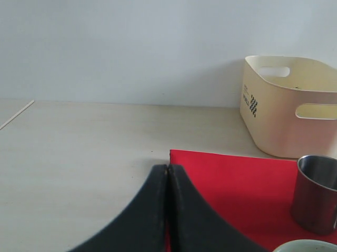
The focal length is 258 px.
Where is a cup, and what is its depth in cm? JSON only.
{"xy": [315, 191], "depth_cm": 31.5}
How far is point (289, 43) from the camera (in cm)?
62.7
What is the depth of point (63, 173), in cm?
43.8
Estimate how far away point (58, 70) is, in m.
0.674
